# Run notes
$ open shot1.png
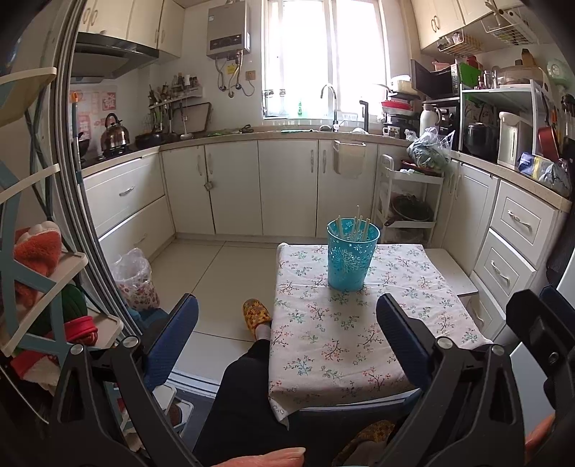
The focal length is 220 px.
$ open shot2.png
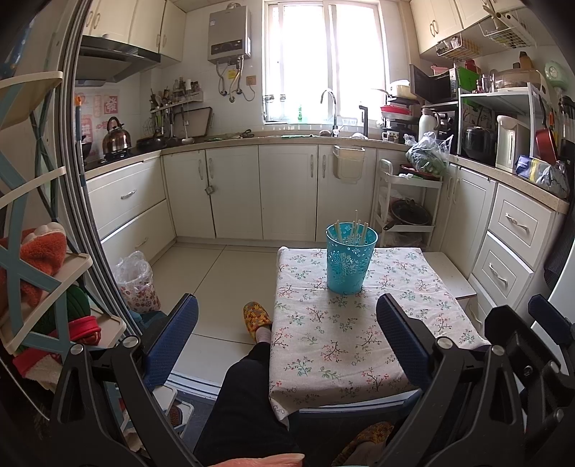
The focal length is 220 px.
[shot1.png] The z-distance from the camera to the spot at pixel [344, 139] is 1190 mm.
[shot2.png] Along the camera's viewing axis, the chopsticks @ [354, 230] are 579 mm out.
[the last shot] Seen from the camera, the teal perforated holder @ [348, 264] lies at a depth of 504 mm.
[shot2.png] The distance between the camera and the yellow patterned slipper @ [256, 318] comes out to 900 mm.
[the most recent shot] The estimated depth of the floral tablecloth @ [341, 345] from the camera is 407 mm.
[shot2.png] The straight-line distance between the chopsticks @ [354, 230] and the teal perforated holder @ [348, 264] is 117 mm.
